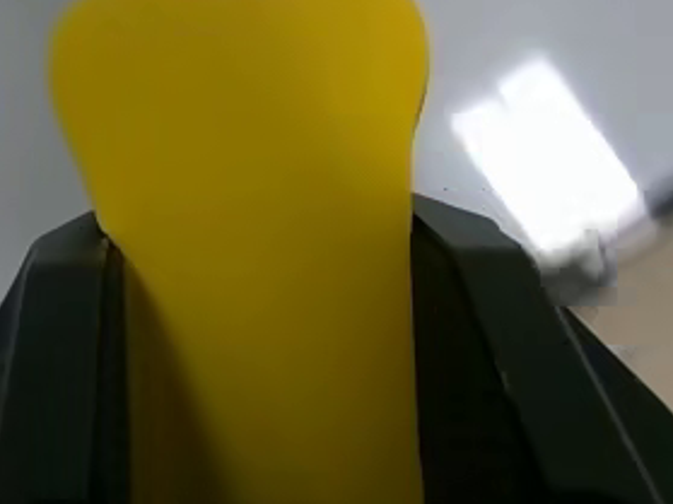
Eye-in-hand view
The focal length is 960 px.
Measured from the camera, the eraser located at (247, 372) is 0.084 metres away.
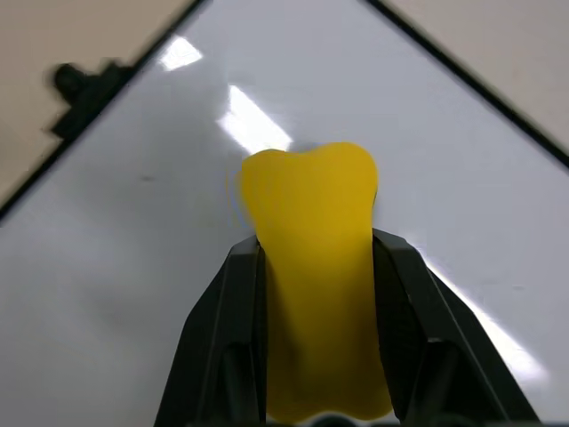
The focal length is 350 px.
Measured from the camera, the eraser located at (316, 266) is 0.085 metres away.
